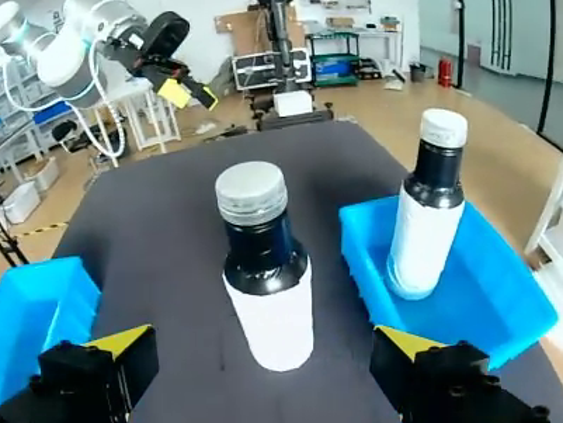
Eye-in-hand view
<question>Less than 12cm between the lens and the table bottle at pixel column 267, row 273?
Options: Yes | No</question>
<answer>No</answer>
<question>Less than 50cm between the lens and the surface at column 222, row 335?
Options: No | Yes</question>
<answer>Yes</answer>
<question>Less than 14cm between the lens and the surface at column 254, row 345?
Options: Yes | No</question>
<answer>No</answer>
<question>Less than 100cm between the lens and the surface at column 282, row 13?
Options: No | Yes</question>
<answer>No</answer>
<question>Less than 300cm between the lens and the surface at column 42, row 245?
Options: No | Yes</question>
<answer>Yes</answer>
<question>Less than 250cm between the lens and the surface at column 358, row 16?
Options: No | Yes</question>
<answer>No</answer>
